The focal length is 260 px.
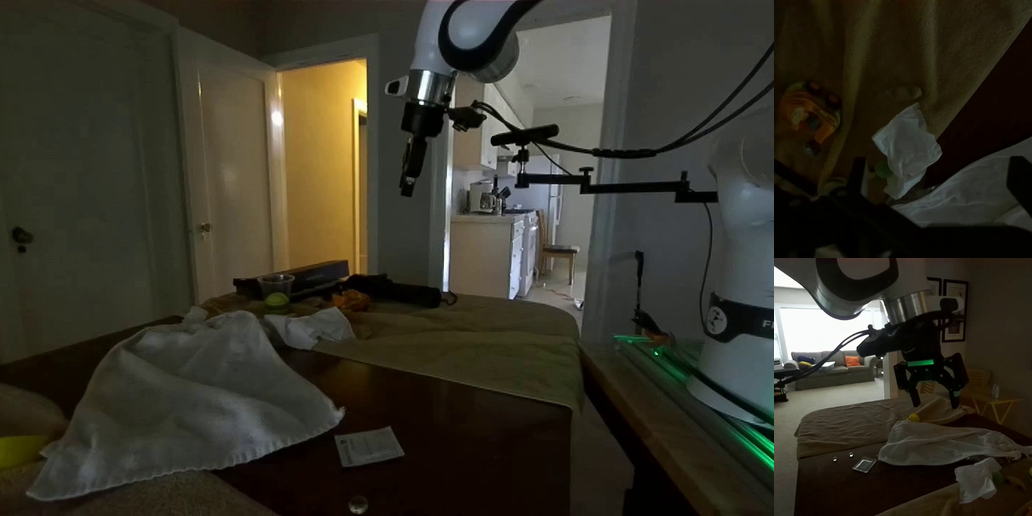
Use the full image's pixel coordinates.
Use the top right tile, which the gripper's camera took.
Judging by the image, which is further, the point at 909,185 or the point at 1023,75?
the point at 909,185

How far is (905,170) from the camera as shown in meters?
0.534

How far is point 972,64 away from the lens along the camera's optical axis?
17.60 inches

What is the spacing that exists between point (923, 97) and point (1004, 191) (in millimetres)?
281

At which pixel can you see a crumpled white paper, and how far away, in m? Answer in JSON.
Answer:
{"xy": [909, 146], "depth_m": 0.508}

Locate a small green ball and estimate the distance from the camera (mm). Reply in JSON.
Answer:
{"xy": [883, 170], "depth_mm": 554}

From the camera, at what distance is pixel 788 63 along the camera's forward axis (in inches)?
19.03

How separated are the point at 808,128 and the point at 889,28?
239 mm

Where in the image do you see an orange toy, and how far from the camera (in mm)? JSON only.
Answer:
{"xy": [810, 111], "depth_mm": 480}

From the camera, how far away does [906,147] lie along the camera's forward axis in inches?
20.03

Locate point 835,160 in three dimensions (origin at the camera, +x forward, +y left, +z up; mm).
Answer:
(573, 149, -70)

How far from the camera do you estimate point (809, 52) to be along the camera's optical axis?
470 mm

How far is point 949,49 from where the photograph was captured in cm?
43.7

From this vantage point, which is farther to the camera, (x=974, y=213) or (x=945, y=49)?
(x=974, y=213)

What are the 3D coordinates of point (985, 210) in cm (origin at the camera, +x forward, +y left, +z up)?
(61.1, -18.7, -18.6)

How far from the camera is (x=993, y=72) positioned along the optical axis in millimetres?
454

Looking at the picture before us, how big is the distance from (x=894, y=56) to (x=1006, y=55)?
182 millimetres

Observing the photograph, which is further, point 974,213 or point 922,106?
point 974,213

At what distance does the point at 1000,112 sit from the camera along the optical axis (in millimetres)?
490

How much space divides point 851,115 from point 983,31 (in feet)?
0.907
